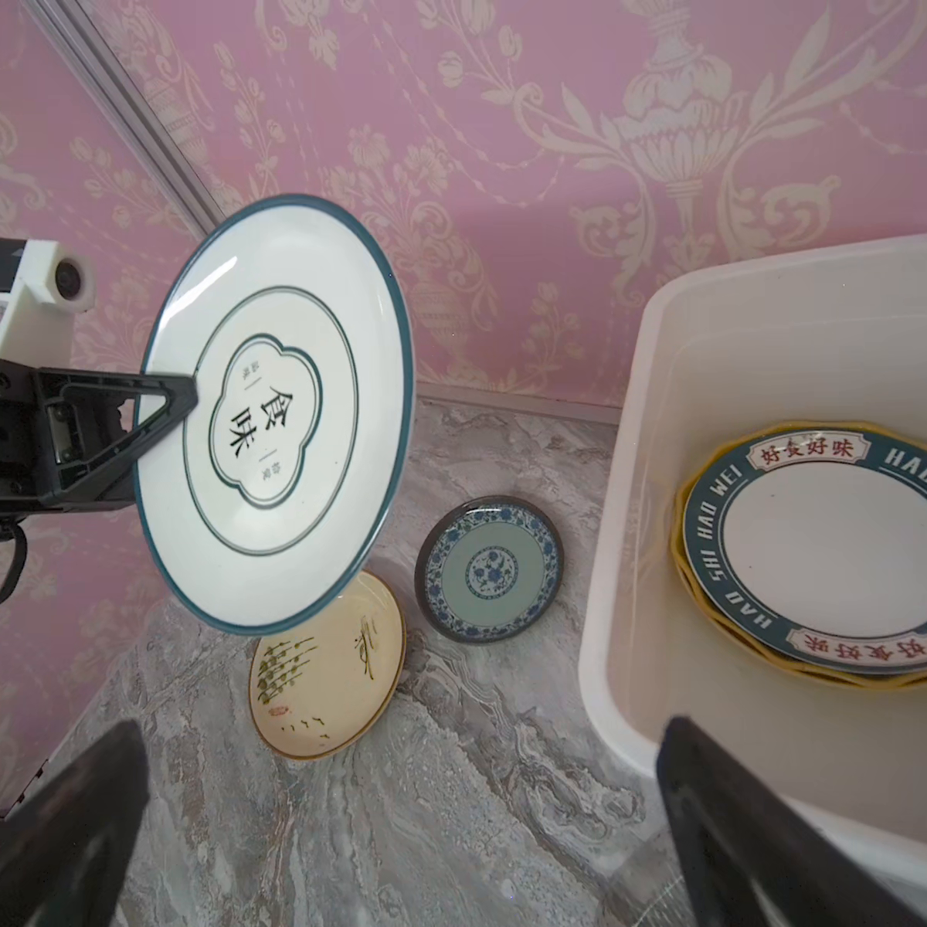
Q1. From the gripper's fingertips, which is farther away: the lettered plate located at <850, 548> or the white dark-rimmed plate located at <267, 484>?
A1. The lettered plate

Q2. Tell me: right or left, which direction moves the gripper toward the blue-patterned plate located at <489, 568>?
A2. Right

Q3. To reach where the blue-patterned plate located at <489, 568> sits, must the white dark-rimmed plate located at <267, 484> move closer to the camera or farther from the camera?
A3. Farther

